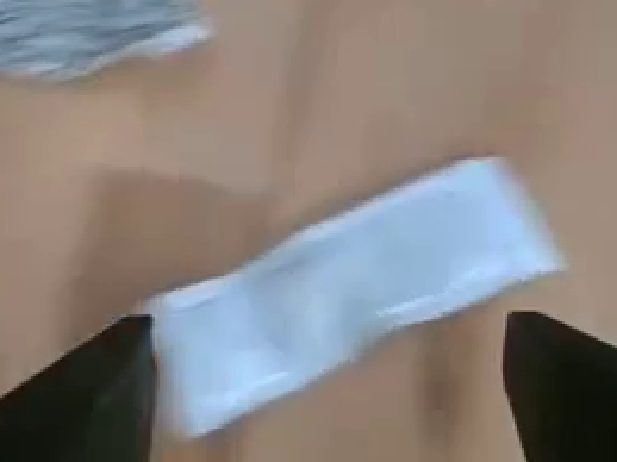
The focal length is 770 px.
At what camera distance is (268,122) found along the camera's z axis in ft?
0.57

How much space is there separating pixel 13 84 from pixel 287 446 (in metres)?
0.10

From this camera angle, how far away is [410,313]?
161 mm

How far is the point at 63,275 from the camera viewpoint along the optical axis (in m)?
0.16

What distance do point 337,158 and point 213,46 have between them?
0.04 metres

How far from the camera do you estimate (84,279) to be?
0.16 meters

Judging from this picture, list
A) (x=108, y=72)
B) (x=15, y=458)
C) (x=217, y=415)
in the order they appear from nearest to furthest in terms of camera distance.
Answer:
(x=15, y=458) → (x=217, y=415) → (x=108, y=72)

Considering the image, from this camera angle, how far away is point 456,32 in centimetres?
17.9

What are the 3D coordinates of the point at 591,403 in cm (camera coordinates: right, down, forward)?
(3.0, 1.8, 8.5)

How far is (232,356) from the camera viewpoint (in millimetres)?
157

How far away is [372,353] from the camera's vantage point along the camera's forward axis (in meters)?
0.16

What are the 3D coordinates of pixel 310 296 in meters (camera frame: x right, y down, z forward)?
(0.000, 0.013, 0.161)

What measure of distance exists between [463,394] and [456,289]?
21 mm

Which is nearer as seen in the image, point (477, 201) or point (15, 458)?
point (15, 458)

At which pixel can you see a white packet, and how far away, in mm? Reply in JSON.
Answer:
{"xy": [351, 291], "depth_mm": 162}

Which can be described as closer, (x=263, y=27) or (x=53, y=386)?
(x=53, y=386)

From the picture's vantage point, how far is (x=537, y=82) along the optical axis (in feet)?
0.58

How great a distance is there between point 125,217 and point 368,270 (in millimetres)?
54
